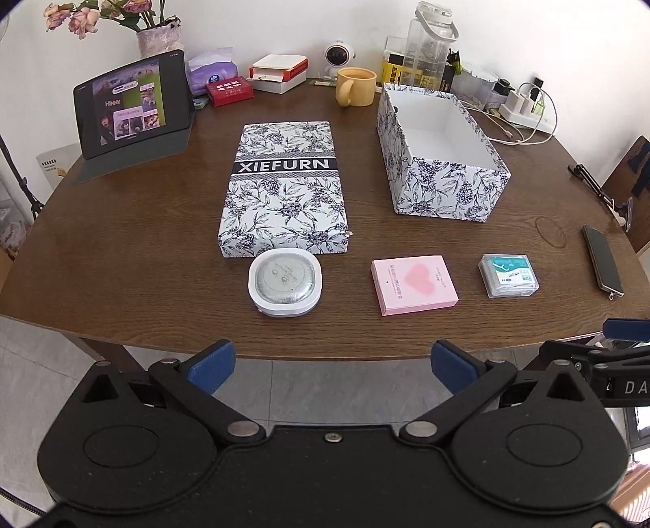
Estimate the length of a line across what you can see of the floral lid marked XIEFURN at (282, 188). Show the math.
Actual size ~ 15.7 cm
Opposite edges: (226, 191), (341, 186)
Apparent size = sqrt((341 - 226)**2 + (191 - 186)**2) = 115 px
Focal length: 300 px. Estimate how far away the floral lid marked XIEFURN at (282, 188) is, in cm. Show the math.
Distance from the camera = focal length * actual size / apparent size = 300 * 15.7 / 115 = 41.0 cm
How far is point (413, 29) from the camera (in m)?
0.507
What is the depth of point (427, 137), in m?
0.568
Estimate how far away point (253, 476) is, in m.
0.046
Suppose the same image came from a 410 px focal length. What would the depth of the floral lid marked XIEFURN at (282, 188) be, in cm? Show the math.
Distance from the camera = focal length * actual size / apparent size = 410 * 15.7 / 115 = 56.0 cm
